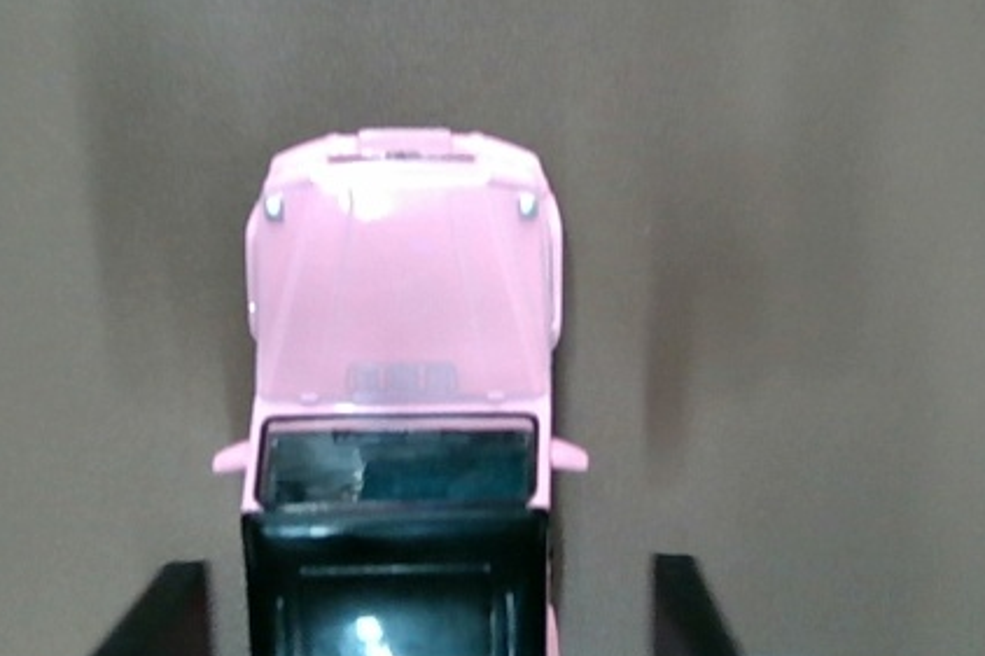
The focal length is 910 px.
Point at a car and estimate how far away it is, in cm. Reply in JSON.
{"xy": [402, 449], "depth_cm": 12.9}
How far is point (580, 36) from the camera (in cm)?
15.8
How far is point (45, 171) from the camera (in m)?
0.159
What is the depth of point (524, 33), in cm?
15.7
